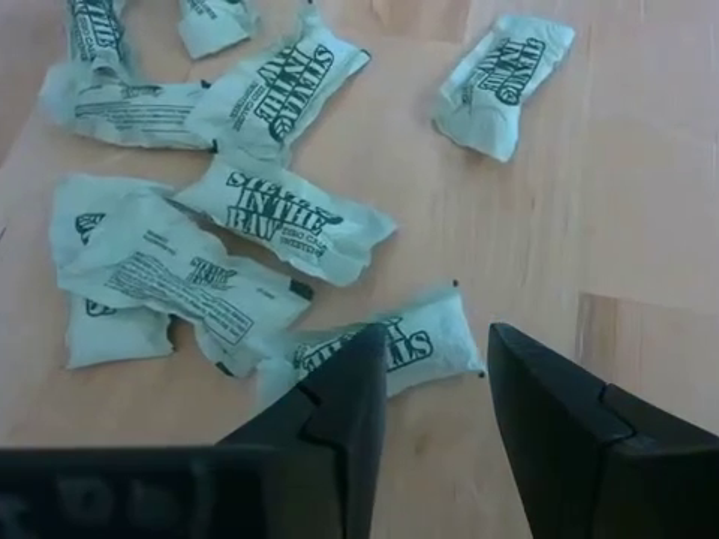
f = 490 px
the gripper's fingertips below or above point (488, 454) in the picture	above
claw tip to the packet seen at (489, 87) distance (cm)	8.1
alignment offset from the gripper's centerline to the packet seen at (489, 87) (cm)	right by 1.5, up by 5.5
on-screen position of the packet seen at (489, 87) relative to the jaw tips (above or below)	above
